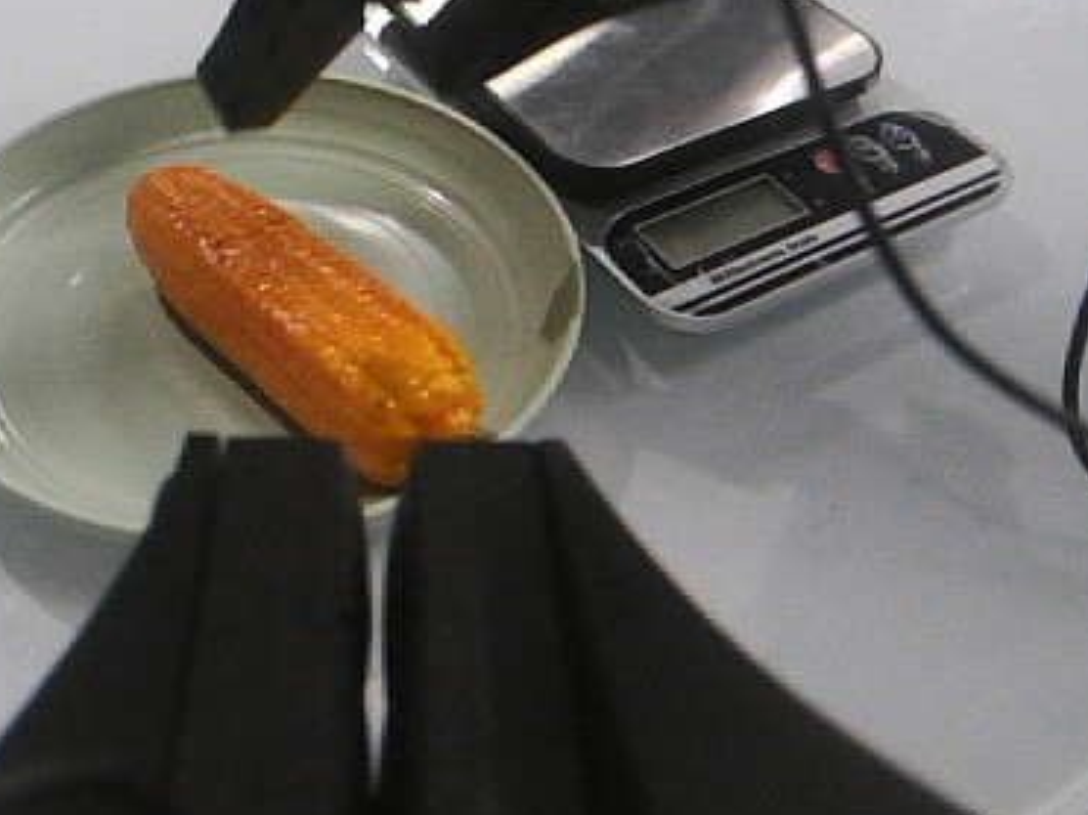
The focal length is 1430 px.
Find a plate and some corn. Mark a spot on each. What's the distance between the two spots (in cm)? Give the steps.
Plate: pixel (16, 326), depth ≈ 42.7 cm
Corn: pixel (300, 321), depth ≈ 38.2 cm
Gap in the image plane ≈ 8.7 cm
Depth gap = 42.7 - 38.2 = 4.5 cm
Total distance = √(gap in the image plane² + depth gap²) = √(8.7² + 4.5²) = 9.8 cm
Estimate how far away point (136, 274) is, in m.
0.450
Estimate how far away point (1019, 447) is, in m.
0.412
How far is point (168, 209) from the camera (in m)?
0.420
